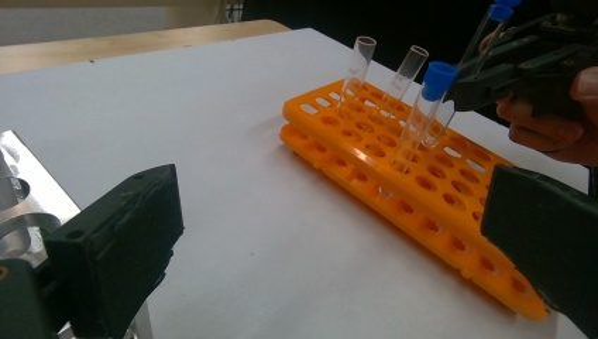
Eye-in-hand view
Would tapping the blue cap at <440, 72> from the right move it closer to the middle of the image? Yes.
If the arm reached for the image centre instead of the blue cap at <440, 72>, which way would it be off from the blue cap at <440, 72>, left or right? Left.
